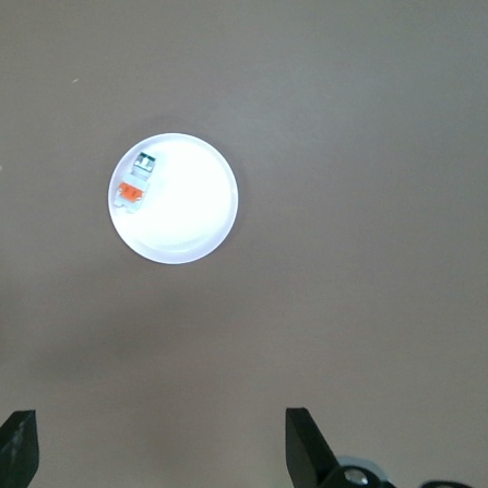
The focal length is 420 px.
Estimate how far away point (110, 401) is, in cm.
67.7
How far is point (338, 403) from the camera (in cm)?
66.9
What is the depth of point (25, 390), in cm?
67.7
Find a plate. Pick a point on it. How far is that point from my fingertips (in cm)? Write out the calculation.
Where the fingertips would meet: at (161, 417), depth ≈ 16.4 cm
Plate: at (182, 221), depth ≈ 61.8 cm
Ahead = object depth - fingertip depth = 61.8 - 16.4 = 45.4 cm
Right of the fingertips ≈ 0.2 cm
Down from the fingertips ≈ -12.2 cm
Distance = √(ahead² + right² + down²) = √(45.4² + 0.2² + (-12.2)²) = 47.0 cm
